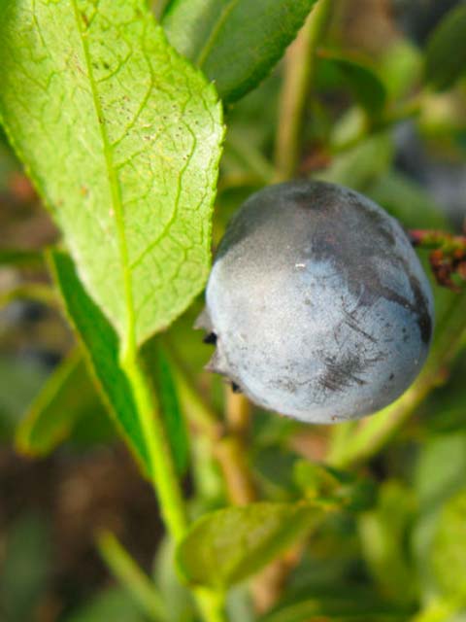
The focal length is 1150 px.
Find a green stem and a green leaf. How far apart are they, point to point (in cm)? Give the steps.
Green stem: pixel (166, 476), depth ≈ 7.4 cm
Green leaf: pixel (99, 351), depth ≈ 7.2 cm
Difference in the image plane ≈ 0.9 cm
Depth difference = 7.4 − 7.2 = 0.2 cm
Straight-line distance = √(difference in the image plane² + depth difference²) = √(0.9² + 0.2²) = 0.9 cm
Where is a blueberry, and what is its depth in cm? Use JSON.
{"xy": [316, 304], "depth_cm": 6.2}
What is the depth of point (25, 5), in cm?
6.0
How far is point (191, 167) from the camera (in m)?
0.061
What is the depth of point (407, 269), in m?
0.064
